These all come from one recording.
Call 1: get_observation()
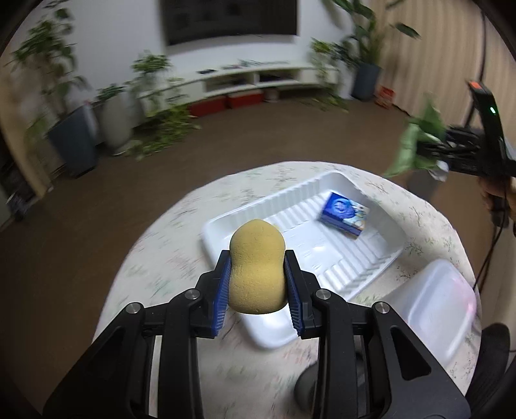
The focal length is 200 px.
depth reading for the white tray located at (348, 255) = 26.8 cm
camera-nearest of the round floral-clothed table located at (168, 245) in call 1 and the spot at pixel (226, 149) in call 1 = the round floral-clothed table located at (168, 245) in call 1
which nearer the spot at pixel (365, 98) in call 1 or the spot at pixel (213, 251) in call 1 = the spot at pixel (213, 251) in call 1
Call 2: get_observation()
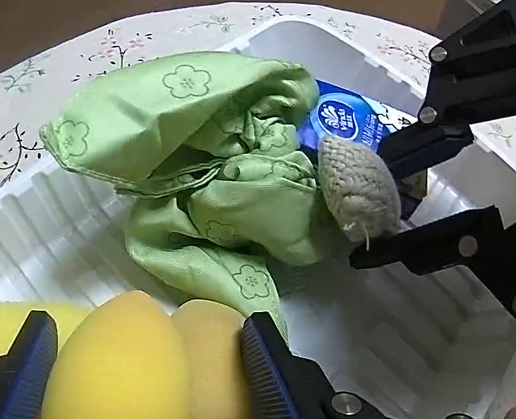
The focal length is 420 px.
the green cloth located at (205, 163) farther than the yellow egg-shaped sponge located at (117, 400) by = 5.9 cm
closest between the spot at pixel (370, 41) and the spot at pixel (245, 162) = the spot at pixel (245, 162)
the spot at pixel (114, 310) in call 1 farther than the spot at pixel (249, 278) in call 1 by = 11.4 cm
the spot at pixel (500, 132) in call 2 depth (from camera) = 25.7 cm
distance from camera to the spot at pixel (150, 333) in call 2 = 10.0 cm
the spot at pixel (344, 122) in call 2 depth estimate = 18.8 cm
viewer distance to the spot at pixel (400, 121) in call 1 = 175.2 cm
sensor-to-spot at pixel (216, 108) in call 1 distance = 164.2 cm
